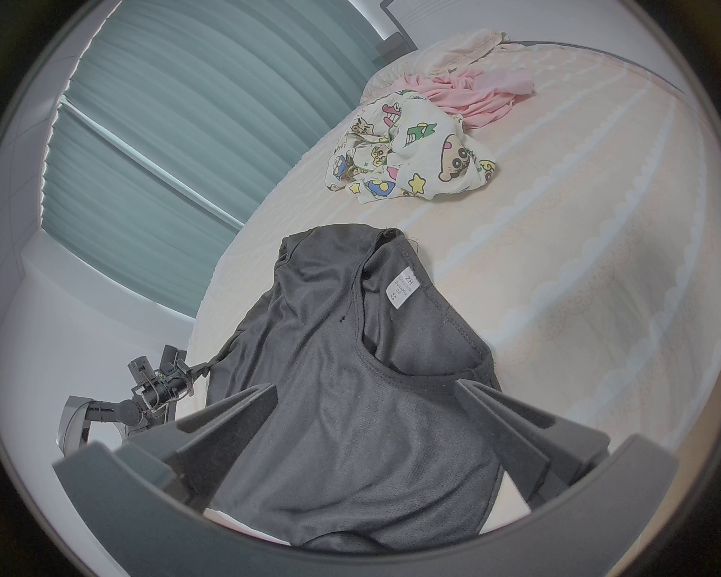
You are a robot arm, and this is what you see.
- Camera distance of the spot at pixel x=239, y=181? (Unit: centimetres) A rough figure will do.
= 123
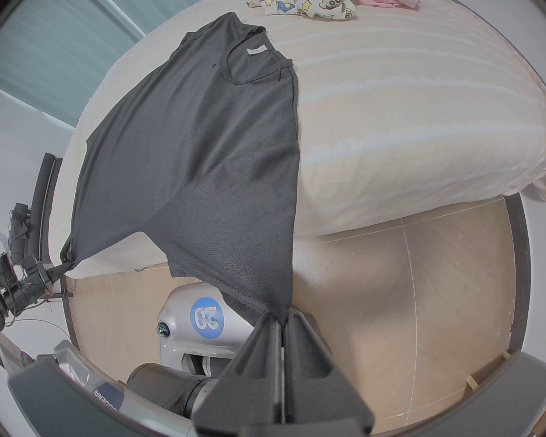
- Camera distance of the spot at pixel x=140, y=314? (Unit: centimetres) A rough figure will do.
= 71
